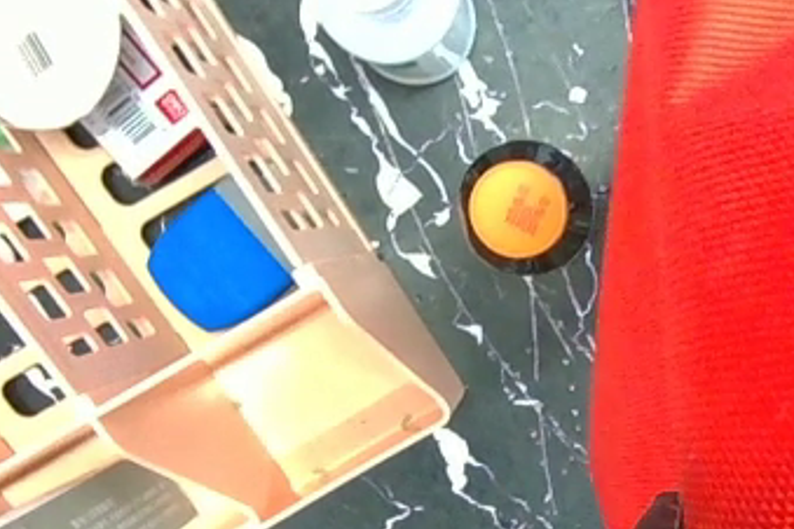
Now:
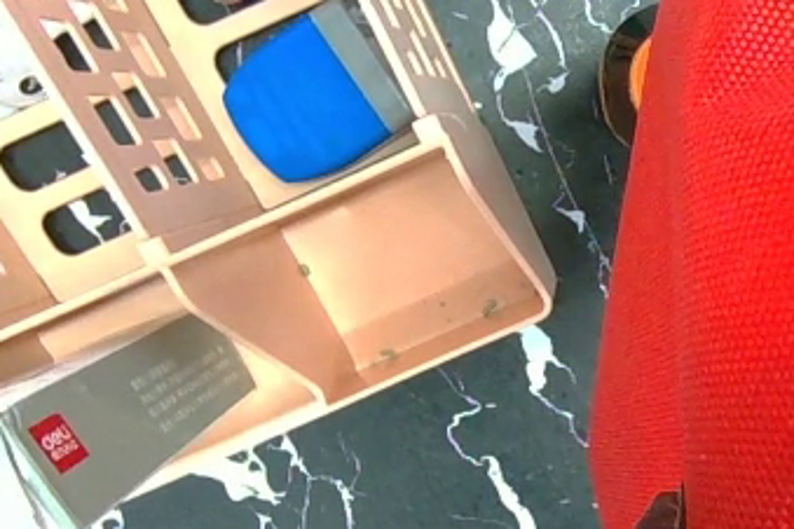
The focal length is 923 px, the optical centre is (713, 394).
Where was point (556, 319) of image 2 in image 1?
[465, 423]
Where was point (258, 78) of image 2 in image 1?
[180, 245]
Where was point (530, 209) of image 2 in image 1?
[432, 328]
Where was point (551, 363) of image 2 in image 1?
[469, 464]
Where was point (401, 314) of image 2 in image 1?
[328, 435]
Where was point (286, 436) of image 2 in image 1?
out of view
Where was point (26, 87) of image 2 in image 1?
out of view
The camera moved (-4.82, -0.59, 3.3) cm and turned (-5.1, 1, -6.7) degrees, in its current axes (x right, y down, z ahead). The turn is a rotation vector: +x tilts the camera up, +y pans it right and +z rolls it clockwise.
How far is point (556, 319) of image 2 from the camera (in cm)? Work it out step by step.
In image 1: (465, 423)
Lens distortion: small
With the camera's turn undone = (465, 423) rotated by (5.1, -1, 6.7) degrees = (450, 311)
Shift in x = 450 - 556 = -106 px
Pixels from centre = 450 - 713 = -263 px
Depth = (focal length · move right - pixels from centre · move ahead) / shift = (923 · (-4.82) - (-263) · 3.3) / (-106) = (-4448.86 - (-867.9)) / (-106) = -3580.96 / (-106) = 33.8 cm
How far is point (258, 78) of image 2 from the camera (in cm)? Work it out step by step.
In image 1: (180, 245)
Lens distortion: too large to triangulate
Estimated depth ≈ 28.6 cm
